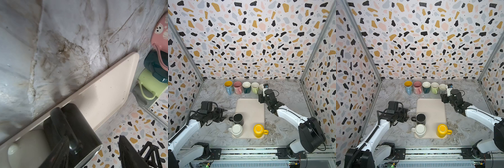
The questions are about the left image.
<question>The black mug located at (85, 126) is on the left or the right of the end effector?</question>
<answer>Easy: left.</answer>
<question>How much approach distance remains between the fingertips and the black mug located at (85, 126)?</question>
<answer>The black mug located at (85, 126) is 6.7 centimetres ahead.</answer>
